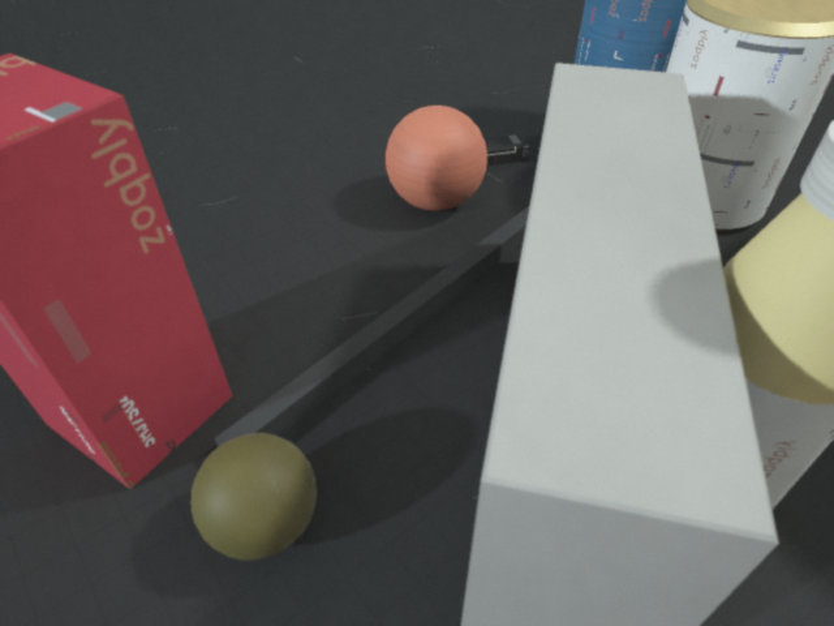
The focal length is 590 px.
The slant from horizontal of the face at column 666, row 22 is 90 deg.
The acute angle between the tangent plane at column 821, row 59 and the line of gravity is 0 deg.
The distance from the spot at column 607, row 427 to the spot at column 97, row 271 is 14.6cm.
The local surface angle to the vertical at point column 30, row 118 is 90 deg.
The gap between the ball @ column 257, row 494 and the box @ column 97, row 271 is 3.1cm.
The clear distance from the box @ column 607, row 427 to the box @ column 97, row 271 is 11.0cm.
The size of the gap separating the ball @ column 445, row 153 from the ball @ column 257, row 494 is 16.2cm.
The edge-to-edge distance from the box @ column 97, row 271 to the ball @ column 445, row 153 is 14.1cm.
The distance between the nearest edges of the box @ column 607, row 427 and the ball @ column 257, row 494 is 5.4cm.
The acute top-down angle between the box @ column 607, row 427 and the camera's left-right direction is 77 deg.
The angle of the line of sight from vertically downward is 46 deg.
